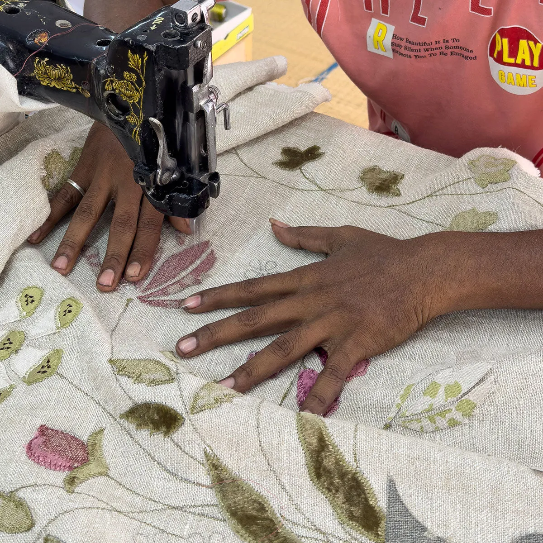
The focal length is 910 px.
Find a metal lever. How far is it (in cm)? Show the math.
Location: (163, 155)
Opposite edges: (157, 119), (168, 183)
Size in pixels = √((168 - 157)² + (183 - 119)²) = 65 px
Real size ≈ 4.8 cm
Depth = focal length · real size / size in pixels = 910 · 4.8 / 65 = 67.2 cm
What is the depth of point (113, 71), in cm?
65.7
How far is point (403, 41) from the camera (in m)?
0.893
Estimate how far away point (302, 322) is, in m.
0.720
